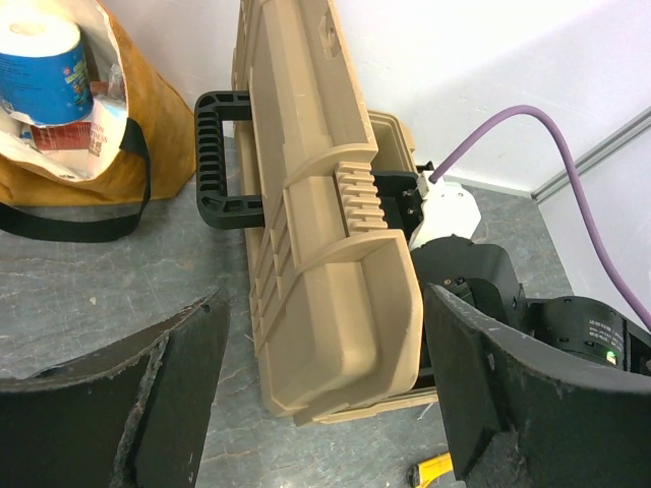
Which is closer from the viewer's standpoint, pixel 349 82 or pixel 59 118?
pixel 349 82

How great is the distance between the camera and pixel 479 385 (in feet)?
0.307

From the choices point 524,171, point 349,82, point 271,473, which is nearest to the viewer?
point 349,82

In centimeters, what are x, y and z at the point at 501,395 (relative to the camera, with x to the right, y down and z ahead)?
(3.5, 3.1, 8.2)

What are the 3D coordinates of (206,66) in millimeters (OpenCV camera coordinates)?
(-203, -291, 644)

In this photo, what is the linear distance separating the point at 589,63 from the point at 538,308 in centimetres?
64.0

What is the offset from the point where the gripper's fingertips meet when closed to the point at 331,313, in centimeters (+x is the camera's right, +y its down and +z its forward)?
(0.2, 1.4, 4.5)

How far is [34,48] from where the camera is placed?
1.533ft

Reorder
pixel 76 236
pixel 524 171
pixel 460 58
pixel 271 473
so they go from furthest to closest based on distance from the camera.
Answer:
pixel 524 171 → pixel 460 58 → pixel 76 236 → pixel 271 473

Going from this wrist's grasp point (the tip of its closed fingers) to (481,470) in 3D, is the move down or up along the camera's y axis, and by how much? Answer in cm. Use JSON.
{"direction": "down", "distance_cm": 3.4}

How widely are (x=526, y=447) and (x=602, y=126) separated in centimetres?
101.5

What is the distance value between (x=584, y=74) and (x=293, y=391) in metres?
0.797

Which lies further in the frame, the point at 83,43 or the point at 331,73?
the point at 83,43

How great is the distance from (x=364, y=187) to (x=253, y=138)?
240mm

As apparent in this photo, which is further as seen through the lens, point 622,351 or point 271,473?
point 271,473

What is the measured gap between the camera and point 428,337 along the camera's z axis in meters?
0.141

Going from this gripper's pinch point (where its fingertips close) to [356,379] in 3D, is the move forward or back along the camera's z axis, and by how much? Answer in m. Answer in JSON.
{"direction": "forward", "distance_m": 0.053}

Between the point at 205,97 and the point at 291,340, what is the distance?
251mm

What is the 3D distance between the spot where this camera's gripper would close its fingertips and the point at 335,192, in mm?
91

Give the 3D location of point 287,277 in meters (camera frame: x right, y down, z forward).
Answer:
(-0.027, 0.019, 0.239)

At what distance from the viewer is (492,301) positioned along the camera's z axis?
257 millimetres

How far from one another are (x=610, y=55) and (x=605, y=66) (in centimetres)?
2.3

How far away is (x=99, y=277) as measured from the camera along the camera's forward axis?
531mm

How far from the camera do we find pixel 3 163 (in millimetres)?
481

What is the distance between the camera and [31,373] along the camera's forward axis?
0.453 metres

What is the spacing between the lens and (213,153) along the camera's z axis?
0.341m

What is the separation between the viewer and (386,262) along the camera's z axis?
0.194m
